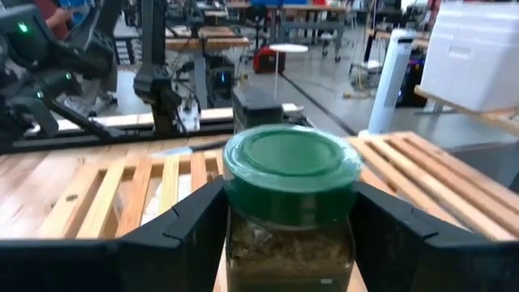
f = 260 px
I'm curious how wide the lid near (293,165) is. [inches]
Approx. 1.7 inches
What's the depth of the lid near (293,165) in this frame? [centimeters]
Approx. 8.4 centimeters
